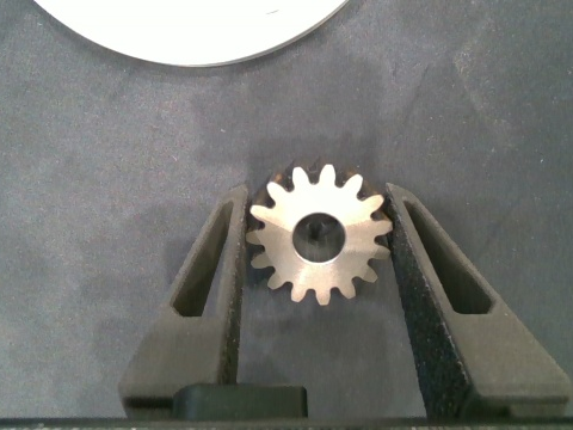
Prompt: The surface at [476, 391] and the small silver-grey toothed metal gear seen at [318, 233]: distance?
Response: 71 millimeters

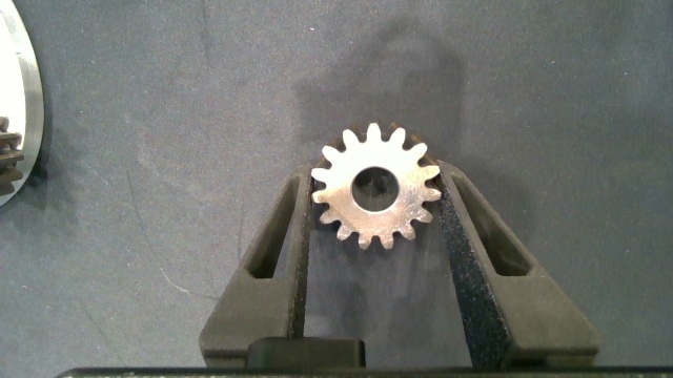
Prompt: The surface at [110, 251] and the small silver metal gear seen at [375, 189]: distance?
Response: 128 millimeters

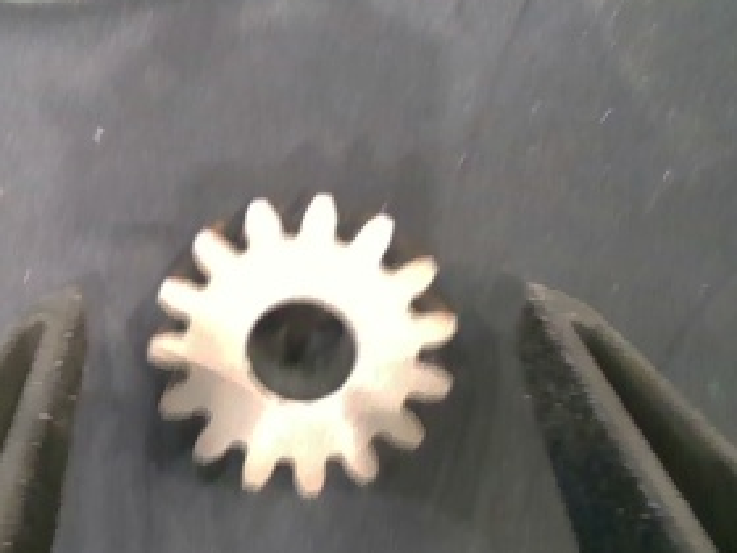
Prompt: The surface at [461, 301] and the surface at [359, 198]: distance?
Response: 23 millimeters

